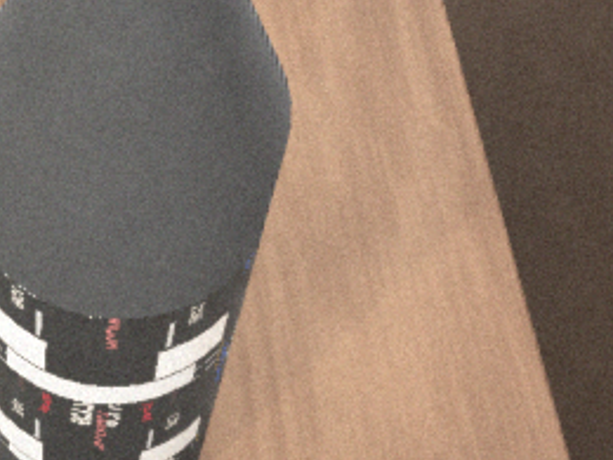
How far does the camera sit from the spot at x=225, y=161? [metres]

Its depth is about 0.305 m.

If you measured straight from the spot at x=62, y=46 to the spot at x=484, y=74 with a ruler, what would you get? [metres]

0.993 m or so.

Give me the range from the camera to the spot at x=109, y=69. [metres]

The depth is 0.282 m.

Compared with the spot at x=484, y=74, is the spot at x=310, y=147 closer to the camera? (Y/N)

Y.

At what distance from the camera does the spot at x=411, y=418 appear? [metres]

It's 0.504 m away.

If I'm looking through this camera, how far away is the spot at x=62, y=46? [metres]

0.283 m.

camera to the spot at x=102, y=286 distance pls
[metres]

It's roughly 0.323 m from the lens.

